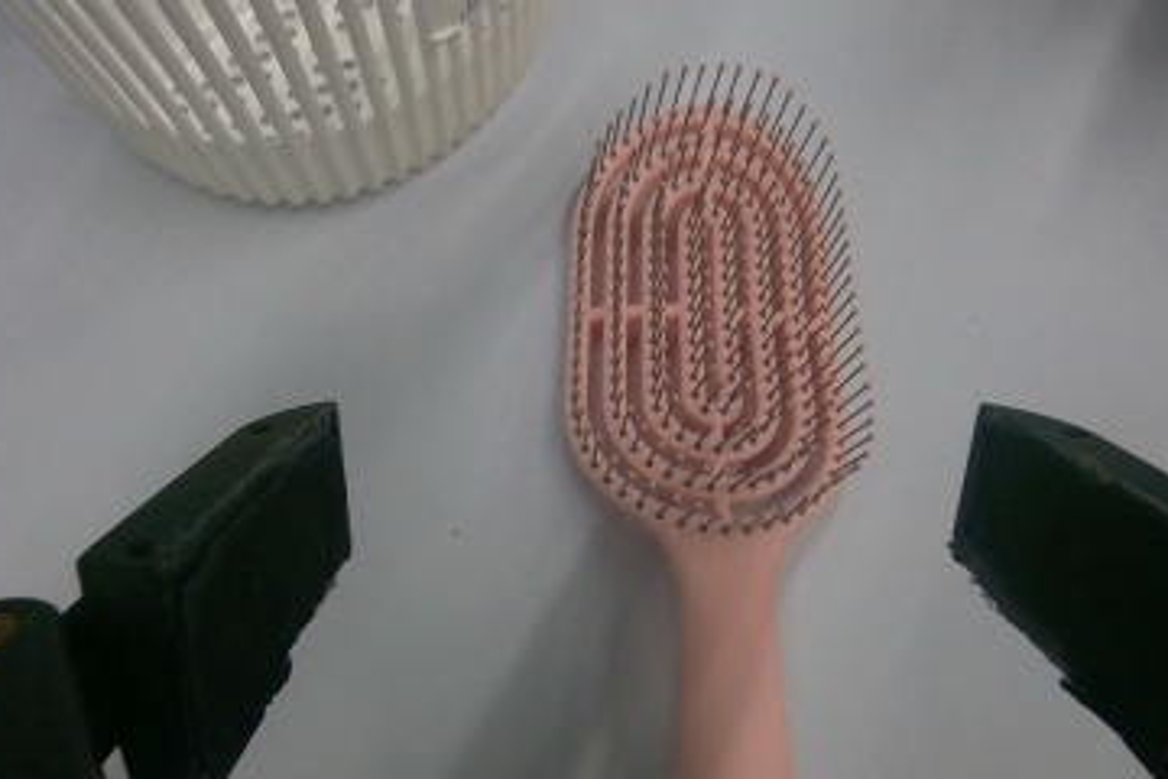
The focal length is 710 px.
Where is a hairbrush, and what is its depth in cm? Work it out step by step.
Location: (718, 374)
Opposite edges: (566, 421), (871, 421)
Size in pixels = 871 - 566 = 305 px
Physical size ~ 8.3 cm
Depth = focal length * physical size / size in pixels = 710 * 8.3 / 305 = 19.3 cm
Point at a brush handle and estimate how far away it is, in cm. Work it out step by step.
Location: (731, 702)
Opposite edges: (684, 659), (778, 658)
Size in pixels = sqrt((778 - 684)**2 + (659 - 658)**2) = 94 px
Physical size ~ 1.9 cm
Depth = focal length * physical size / size in pixels = 710 * 1.9 / 94 = 14.4 cm
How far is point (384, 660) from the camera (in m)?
0.162
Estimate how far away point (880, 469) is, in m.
0.185
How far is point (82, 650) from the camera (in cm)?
6.1
